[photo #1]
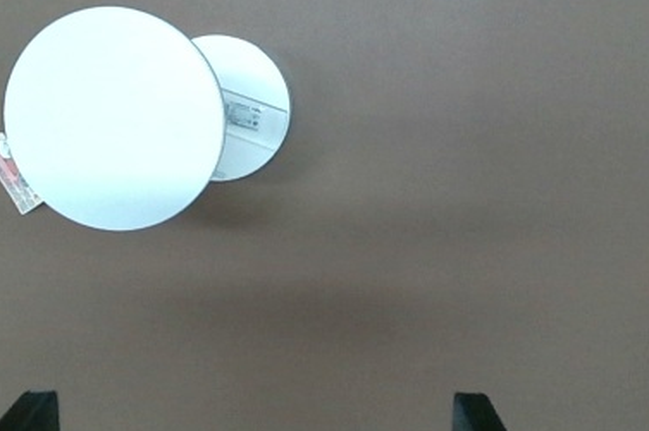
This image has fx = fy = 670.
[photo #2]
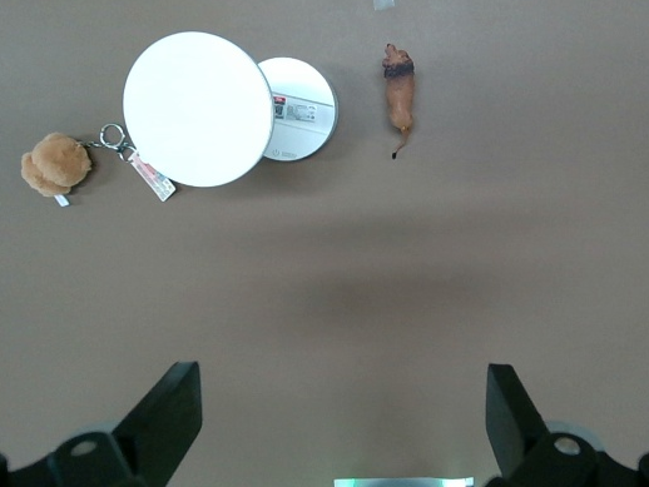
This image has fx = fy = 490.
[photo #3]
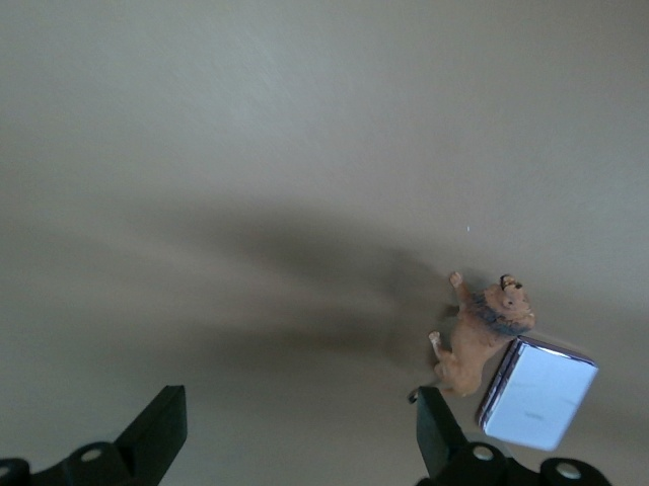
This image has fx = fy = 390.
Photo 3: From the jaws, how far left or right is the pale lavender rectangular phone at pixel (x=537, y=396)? Right by 18.0 cm
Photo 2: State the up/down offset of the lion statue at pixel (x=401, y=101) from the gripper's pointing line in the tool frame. Up by 12.9 cm
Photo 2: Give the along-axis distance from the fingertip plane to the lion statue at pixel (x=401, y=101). ~39.0 cm
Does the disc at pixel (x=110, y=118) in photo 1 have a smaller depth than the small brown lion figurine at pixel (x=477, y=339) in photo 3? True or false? False
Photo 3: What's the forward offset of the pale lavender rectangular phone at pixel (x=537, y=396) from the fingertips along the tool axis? ~14.6 cm
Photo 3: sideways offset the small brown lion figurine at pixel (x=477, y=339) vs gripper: Right by 10.8 cm
